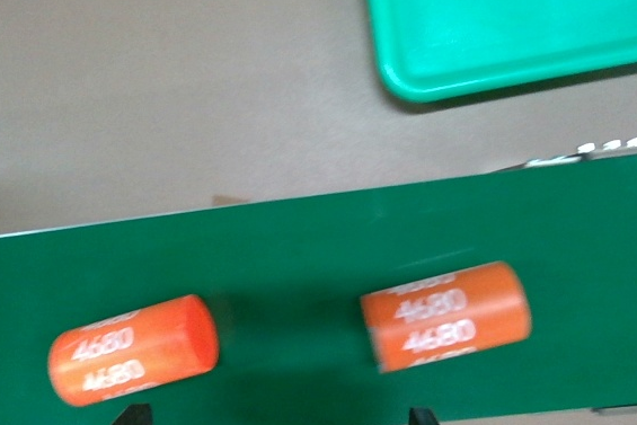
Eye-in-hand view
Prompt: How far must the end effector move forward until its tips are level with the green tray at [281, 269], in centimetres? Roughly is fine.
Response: 11

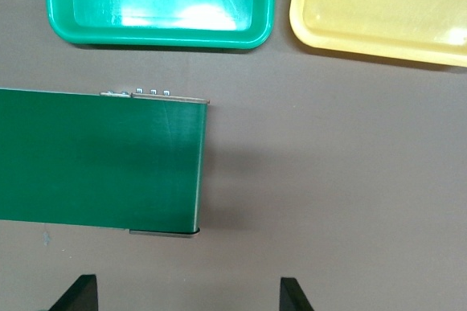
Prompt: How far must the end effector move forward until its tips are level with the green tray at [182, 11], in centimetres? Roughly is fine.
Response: 23

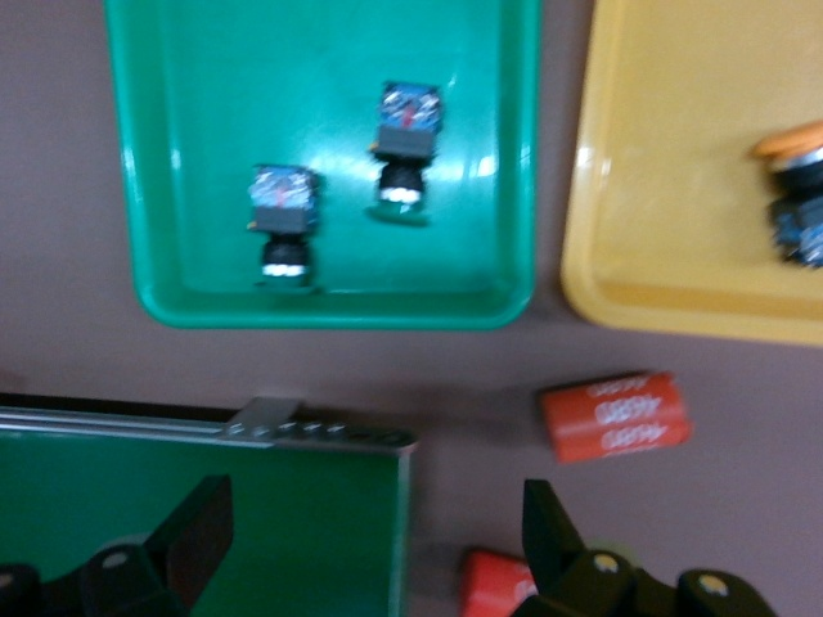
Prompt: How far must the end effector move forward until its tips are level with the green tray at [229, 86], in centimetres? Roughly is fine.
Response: 18

